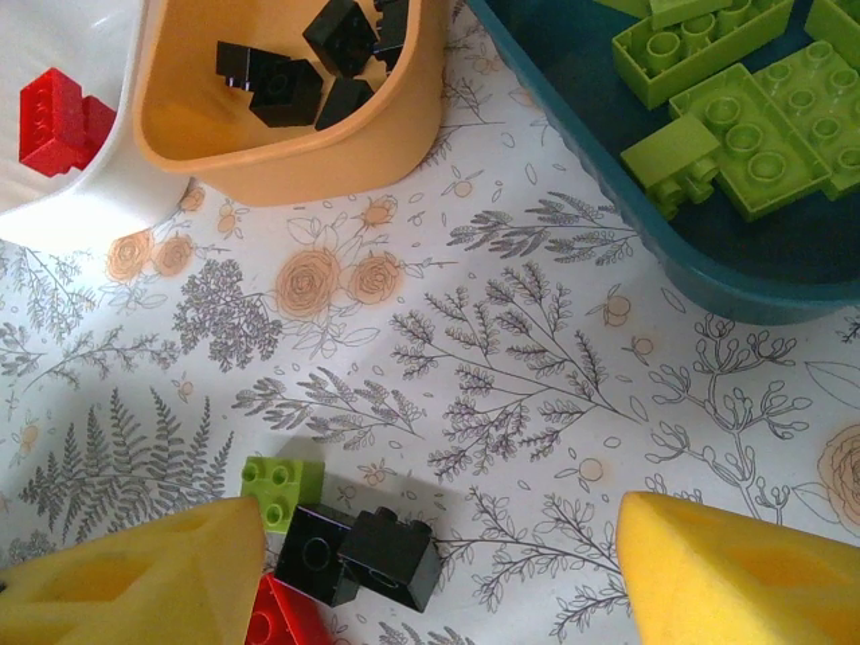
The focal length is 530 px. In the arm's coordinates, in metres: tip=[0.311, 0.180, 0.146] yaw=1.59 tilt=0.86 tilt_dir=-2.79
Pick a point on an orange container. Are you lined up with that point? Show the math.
Orange container: at (195, 124)
Going straight down, the gripper lands at: (556, 519)
Offset right in the picture ≈ -0.181 m
Offset up in the picture ≈ 0.219 m
Picture right, in the arm's axes = (cos(yaw), sin(yaw)) = (cos(1.59), sin(1.59)) = (-0.019, 1.000)
Picture up, in the arm's axes = (-sin(yaw), cos(yaw)) = (-1.000, -0.019)
Move = offset right * picture right + offset up * picture up = -0.181 * (-0.019, 1.000) + 0.219 * (-1.000, -0.019) = (-0.216, -0.185) m
Target = tip + move = (0.311, 0.180) + (-0.216, -0.185) = (0.095, -0.005) m
Distance to move = sqrt((-0.216)^2 + (-0.185)^2) = 0.284 m
Lined up (within 0.02 m)? 0.284 >= 0.02, so no
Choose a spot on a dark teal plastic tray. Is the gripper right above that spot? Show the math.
Dark teal plastic tray: at (781, 269)
Going straight down, the gripper lands at: (556, 519)
Offset right in the picture ≈ 0.097 m
Offset up in the picture ≈ 0.089 m
Picture right, in the arm's axes = (cos(yaw), sin(yaw)) = (cos(1.59), sin(1.59)) = (-0.019, 1.000)
Picture up, in the arm's axes = (-sin(yaw), cos(yaw)) = (-1.000, -0.019)
Move = offset right * picture right + offset up * picture up = 0.097 * (-0.019, 1.000) + 0.089 * (-1.000, -0.019) = (-0.091, 0.095) m
Target = tip + move = (0.311, 0.180) + (-0.091, 0.095) = (0.220, 0.275) m
Distance to move = sqrt((-0.091)^2 + 0.095^2) = 0.132 m
Lined up (within 0.02 m)? 0.132 >= 0.02, so no
